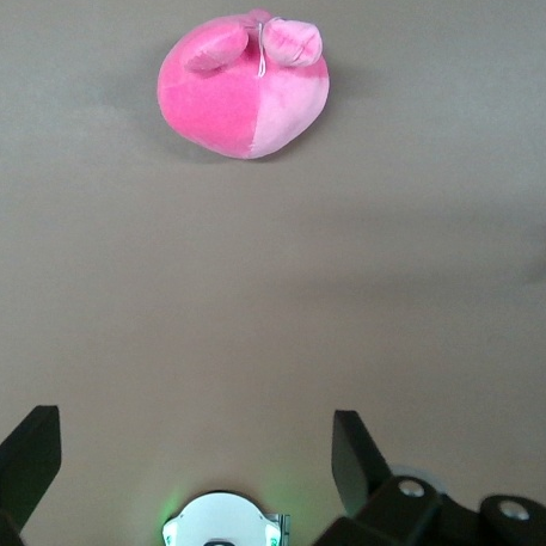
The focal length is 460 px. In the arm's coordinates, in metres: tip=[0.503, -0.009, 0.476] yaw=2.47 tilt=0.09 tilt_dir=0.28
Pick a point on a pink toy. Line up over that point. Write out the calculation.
Pink toy: at (244, 79)
Going straight down, the gripper lands at: (237, 254)
Error right in the picture ≈ 0.014 m
Error up in the picture ≈ 0.188 m
Picture right, in the arm's axes = (cos(yaw), sin(yaw)) = (cos(2.47), sin(2.47)) = (-0.783, 0.622)
Picture up, in the arm's axes = (-sin(yaw), cos(yaw)) = (-0.622, -0.783)
Move = error right * picture right + error up * picture up = 0.014 * (-0.783, 0.622) + 0.188 * (-0.622, -0.783) = (-0.128, -0.138) m
Target = tip + move = (0.503, -0.009) + (-0.128, -0.138) = (0.375, -0.147) m
Distance to move = sqrt((-0.128)^2 + (-0.138)^2) = 0.188 m
Lined up before the move (within 0.02 m)? 0.188 >= 0.02, so no
